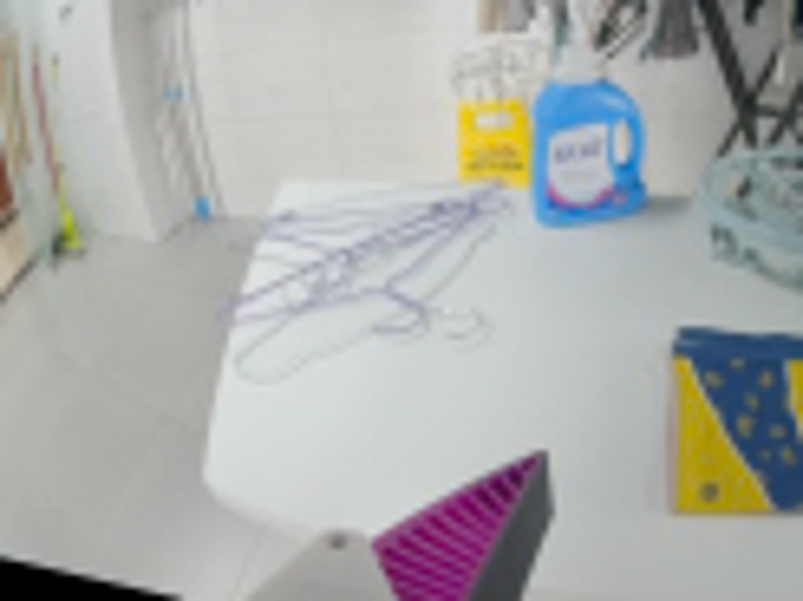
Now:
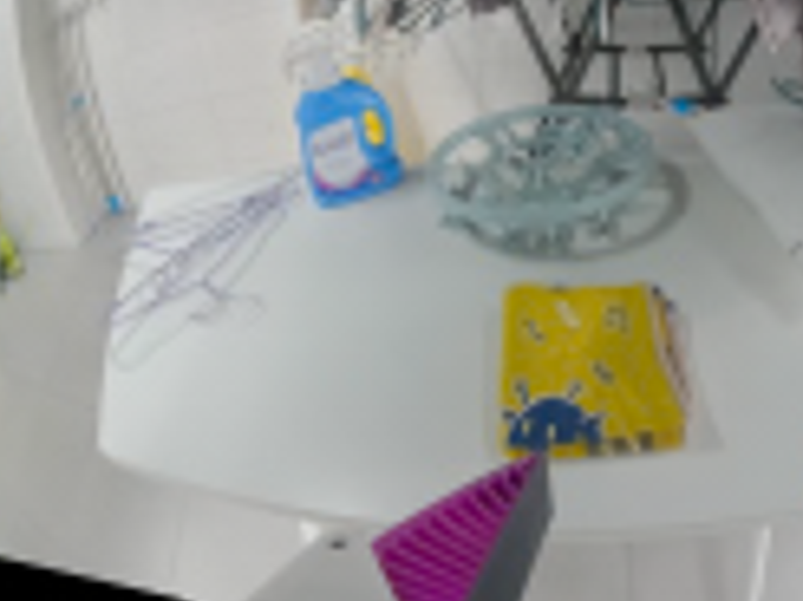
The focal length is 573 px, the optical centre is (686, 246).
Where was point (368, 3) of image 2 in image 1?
[572, 20]
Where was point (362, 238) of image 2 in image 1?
[615, 261]
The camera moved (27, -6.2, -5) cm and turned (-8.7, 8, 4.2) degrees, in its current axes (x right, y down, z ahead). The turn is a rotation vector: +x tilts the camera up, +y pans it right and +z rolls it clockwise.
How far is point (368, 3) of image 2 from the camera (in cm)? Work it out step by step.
In image 1: (572, 20)
Lens distortion: too large to triangulate
Depth: about 106.9 cm
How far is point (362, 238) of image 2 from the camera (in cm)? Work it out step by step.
In image 1: (615, 261)
Lens distortion: too large to triangulate
Depth: about 70.2 cm
